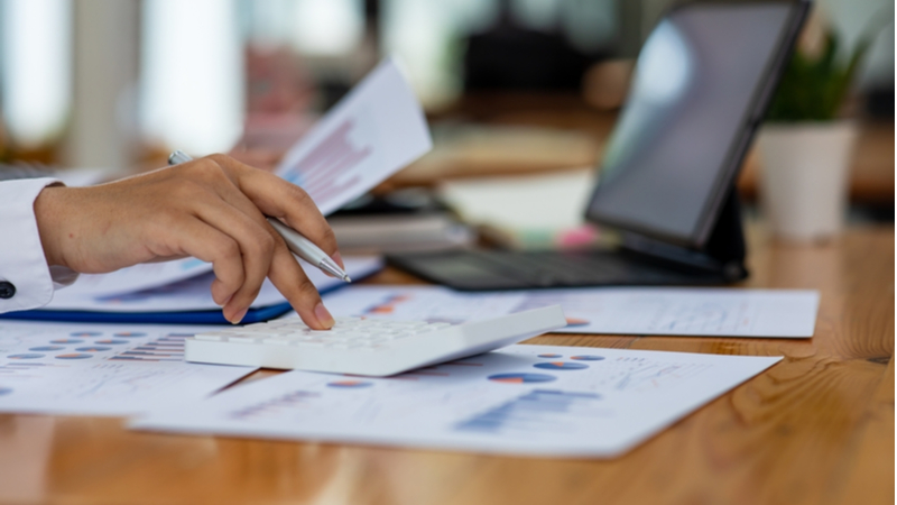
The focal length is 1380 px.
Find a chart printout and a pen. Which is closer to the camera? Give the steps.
Chart printout: pixel (478, 403), depth ≈ 62.1 cm
Pen: pixel (289, 237), depth ≈ 76.2 cm
Depths: 62.1 < 76.2
Closer to the camera: chart printout
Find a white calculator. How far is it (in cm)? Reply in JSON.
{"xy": [367, 342], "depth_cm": 68.1}
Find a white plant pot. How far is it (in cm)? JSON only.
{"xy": [805, 177], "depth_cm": 123.5}
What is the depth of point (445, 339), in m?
0.658
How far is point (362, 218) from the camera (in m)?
1.256
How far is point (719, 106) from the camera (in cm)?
100.6
